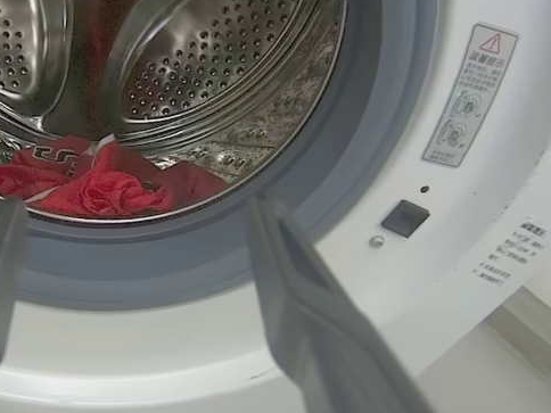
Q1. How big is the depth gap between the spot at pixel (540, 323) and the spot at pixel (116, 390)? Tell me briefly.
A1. Close to 130.1 cm.

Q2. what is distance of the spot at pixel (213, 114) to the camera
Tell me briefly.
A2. Approximately 74.8 cm.

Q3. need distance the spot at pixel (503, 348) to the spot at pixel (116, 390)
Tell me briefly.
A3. That's roughly 133.9 cm.

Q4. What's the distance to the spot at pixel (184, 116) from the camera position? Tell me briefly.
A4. Maybe 75.3 cm.

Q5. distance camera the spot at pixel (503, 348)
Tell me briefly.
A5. Approximately 155.8 cm.

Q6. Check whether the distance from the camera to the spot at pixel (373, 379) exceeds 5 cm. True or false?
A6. True

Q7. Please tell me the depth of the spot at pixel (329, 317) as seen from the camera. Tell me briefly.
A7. Looks like 8.0 cm.

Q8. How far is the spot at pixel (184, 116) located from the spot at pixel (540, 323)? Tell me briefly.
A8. Around 134.1 cm.

